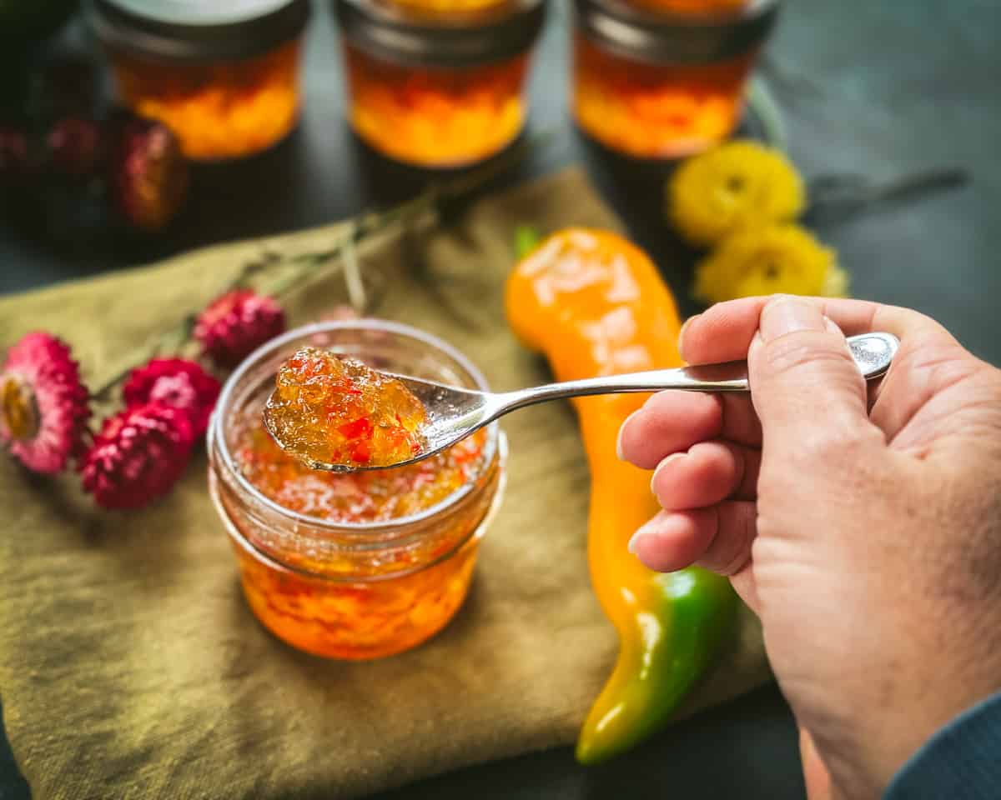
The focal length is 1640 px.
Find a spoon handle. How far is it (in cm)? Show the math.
Pixel: (696, 378)
Endpoints: (499, 399), (895, 351)
Size in the image = sqrt((895 - 499)^2 + (399 - 351)^2) = 399 px
Real size ≈ 8.9 cm
Distance = focal length * real size / size in the image = 1640 * 8.9 / 399 = 36.6 cm
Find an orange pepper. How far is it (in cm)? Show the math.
Pixel: (641, 604)
Endpoints: (577, 228), (661, 724)
Size in the image = sqrt((661 - 577)^2 + (724 - 228)^2) = 503 px
Real size ≈ 12.6 cm
Distance = focal length * real size / size in the image = 1640 * 12.6 / 503 = 41.1 cm
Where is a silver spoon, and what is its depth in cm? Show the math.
Pixel: (487, 408)
Endpoints: (272, 433), (897, 343)
Size in the image = sqrt((897 - 272)^2 + (433 - 343)^2) = 631 px
Real size ≈ 14.3 cm
Distance = focal length * real size / size in the image = 1640 * 14.3 / 631 = 37.2 cm
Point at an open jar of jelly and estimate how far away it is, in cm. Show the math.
Pixel: (352, 521)
Endpoints: (319, 326), (379, 656)
Size in the image = sqrt((379 - 319)^2 + (656 - 326)^2) = 335 px
Real size ≈ 7.9 cm
Distance = focal length * real size / size in the image = 1640 * 7.9 / 335 = 38.7 cm
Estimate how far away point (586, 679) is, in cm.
39.2
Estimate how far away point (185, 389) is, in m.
0.406
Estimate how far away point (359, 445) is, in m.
0.370
